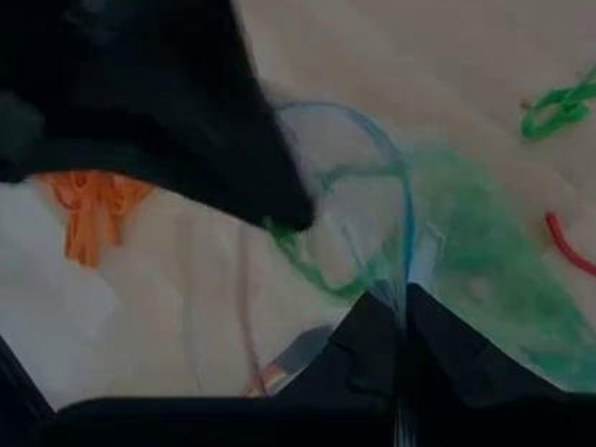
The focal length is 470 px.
Prompt: Which one is more in the foreground, the spot at pixel column 134, row 144 or the spot at pixel column 474, row 178?
Response: spot at pixel column 134, row 144

Prompt: How far does the spot at pixel column 473, row 242 lie from the point of view of this shot in millimetres? Just the number.
Response: 244

Prompt: Find the depth of the spot at pixel column 346, row 48. Report lengths in millimetres. Just the number.
Response: 276

Prompt: Would you say the spot at pixel column 451, row 16 sits under 100 millimetres away from the camera? Return a boolean.
Response: false

Prompt: What distance separates the spot at pixel column 559, row 36 from the camera in millimetres? Just the number.
Response: 225

Prompt: Find the depth of the spot at pixel column 198, row 334. Report lengths in millimetres. Just the number.
Response: 326

Prompt: Straight-line distance, the spot at pixel column 346, row 48 to the spot at pixel column 473, row 242 in millimetres? Just the number.
Response: 135

Prompt: I need the actual distance from the spot at pixel column 474, row 178 to the spot at pixel column 451, row 16, not the on-screen one. Report lengths in millimetres. Just the number.
Response: 90

